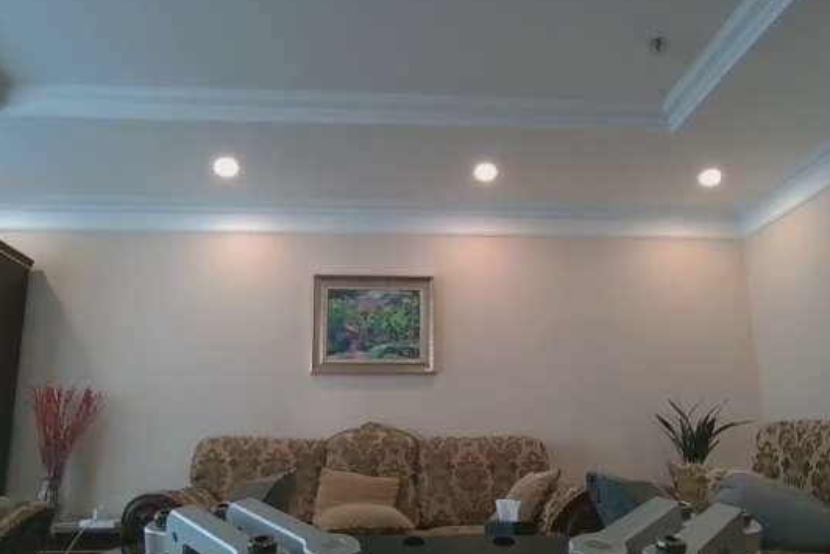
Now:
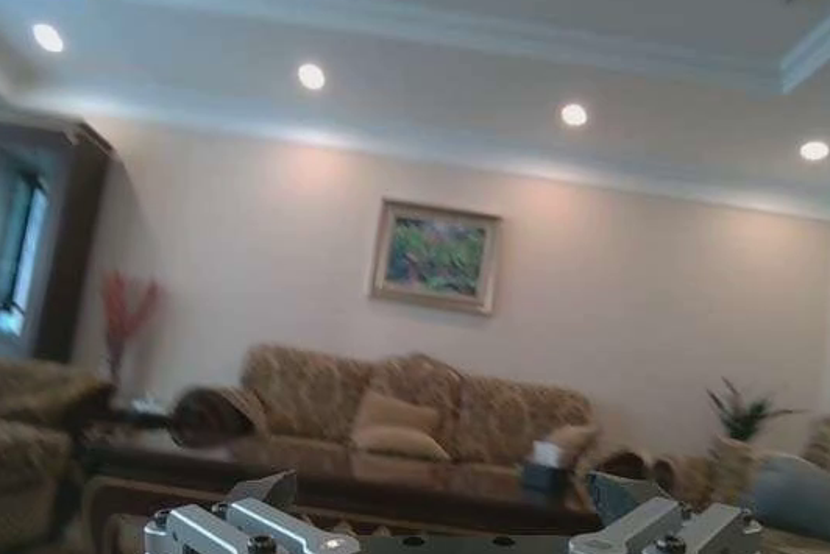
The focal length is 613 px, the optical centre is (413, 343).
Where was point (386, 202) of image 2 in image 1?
[317, 277]
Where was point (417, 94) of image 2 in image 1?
[332, 172]
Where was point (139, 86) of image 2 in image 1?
[53, 197]
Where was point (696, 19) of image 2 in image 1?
[580, 75]
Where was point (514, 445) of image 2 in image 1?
[478, 501]
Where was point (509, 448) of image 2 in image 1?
[473, 505]
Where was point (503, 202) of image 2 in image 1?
[431, 261]
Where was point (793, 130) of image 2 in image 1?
[687, 162]
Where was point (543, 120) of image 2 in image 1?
[457, 181]
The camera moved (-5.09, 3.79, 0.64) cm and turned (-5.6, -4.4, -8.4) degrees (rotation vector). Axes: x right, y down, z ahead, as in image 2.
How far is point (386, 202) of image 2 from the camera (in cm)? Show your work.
Same point in image 1: (317, 277)
Lens distortion: small
Without the rotation = (317, 277) rotated by (5.6, 4.4, 8.4) degrees = (379, 206)
Disparity in x = 379 - 386 = -7 px, too small to triangulate
Depth: about 397.2 cm
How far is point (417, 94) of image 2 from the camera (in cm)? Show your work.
Same point in image 1: (332, 172)
Lens distortion: small
Without the rotation = (332, 172) rotated by (5.6, 4.4, 8.4) degrees = (408, 100)
Disparity in x = 408 - 417 = -9 px, too small to triangulate
Depth: about 359.3 cm
